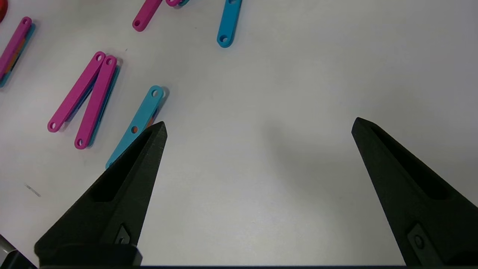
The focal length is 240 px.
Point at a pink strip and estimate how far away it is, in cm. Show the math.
Location: (106, 71)
Endpoints: (79, 148), (112, 56)
Apparent size = sqrt((112 - 79)^2 + (148 - 56)^2) = 98 px
Physical size: about 12.8 cm
Depth = focal length * physical size / apparent size = 240 * 12.8 / 98 = 31.3 cm
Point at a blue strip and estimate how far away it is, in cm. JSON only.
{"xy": [146, 111], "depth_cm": 28.8}
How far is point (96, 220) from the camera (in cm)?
7.0
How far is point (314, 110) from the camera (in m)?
0.247
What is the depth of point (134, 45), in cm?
32.8
